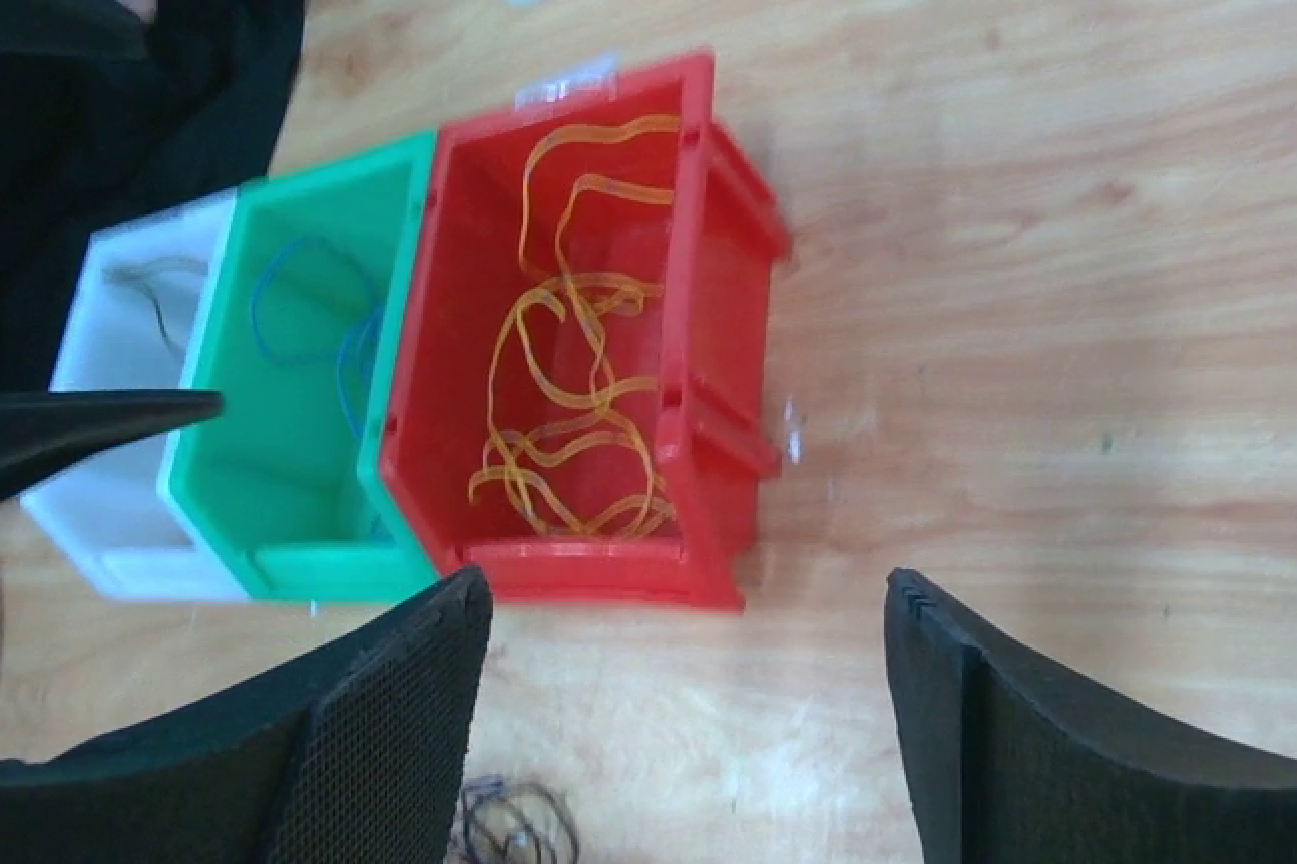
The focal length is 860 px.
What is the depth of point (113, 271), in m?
0.434
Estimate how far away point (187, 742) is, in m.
0.072
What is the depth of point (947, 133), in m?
0.322
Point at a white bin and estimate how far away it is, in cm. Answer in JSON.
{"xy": [97, 506], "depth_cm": 42.8}
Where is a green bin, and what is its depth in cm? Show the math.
Pixel: (273, 490)
Edges: (298, 173), (300, 600)
Apparent span = sqrt((300 - 298)^2 + (600 - 173)^2) = 427 px
Actual span: about 18.4 cm
Distance = focal length * actual span / apparent span = 860 * 18.4 / 427 = 37.1 cm
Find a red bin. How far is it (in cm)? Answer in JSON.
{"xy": [680, 249], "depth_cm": 26.4}
